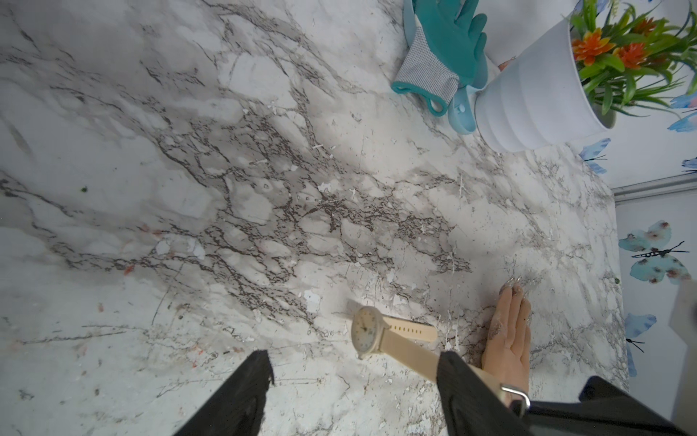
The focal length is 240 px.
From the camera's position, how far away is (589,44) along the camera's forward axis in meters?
0.237

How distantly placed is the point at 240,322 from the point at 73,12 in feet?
0.672

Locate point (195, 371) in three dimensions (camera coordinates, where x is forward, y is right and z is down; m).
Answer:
(0.154, -0.099, 0.088)

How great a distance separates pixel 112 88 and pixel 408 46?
28.2cm

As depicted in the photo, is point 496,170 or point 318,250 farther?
point 496,170

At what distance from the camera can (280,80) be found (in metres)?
0.208

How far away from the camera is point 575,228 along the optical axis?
0.470 meters

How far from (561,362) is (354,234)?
1.347 feet

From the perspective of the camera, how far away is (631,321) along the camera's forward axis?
22.56 inches

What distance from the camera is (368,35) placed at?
0.264 meters

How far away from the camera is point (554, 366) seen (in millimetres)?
370

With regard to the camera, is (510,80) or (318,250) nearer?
(318,250)

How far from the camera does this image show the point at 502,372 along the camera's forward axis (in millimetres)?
252

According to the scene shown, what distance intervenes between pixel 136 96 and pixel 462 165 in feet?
1.064

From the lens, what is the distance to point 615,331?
0.510 m

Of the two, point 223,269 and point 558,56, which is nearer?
point 223,269

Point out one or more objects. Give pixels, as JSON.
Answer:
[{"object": "watch", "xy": [367, 331]}]

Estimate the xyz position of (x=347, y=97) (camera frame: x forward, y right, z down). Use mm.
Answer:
(240, -3, -115)
